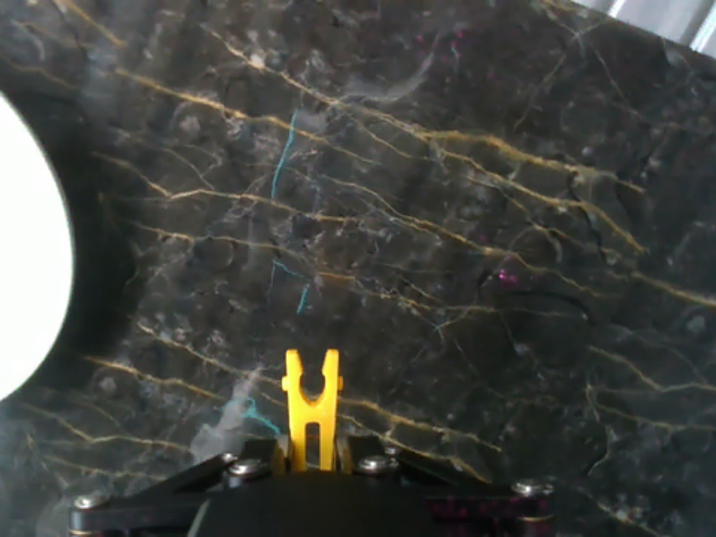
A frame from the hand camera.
Along the camera's viewing axis, the spot at (185,38) is 30.4 cm out.
The distance separating the spot at (88,203) and the spot at (160,394) is roughly 10.9 cm.
From the camera's viewpoint, the farther of the spot at (160,394) and the spot at (297,100) is the spot at (160,394).
Measured point to point, the spot at (169,403) and the spot at (297,100) are 17.6 cm apart.
The Euclidean distance from the spot at (588,318) to the spot at (266,169) measures 17.4 cm.
